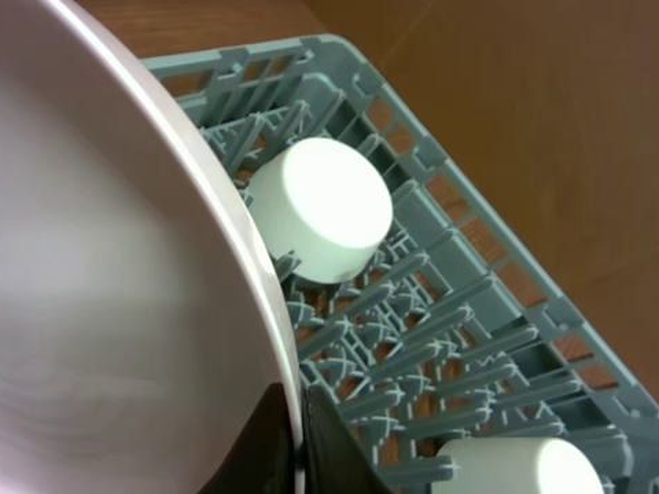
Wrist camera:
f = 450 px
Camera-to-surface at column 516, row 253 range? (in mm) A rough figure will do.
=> 410 mm
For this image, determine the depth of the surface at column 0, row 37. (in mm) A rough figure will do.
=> 82 mm
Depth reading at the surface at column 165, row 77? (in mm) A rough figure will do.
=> 318 mm
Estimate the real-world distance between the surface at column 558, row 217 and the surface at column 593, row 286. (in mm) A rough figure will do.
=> 91 mm
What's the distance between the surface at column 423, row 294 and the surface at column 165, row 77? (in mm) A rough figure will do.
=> 295 mm
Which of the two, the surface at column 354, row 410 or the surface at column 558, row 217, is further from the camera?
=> The surface at column 558, row 217
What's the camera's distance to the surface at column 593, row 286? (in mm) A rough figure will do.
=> 540 mm
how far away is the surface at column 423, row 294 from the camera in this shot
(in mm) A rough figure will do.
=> 436 mm
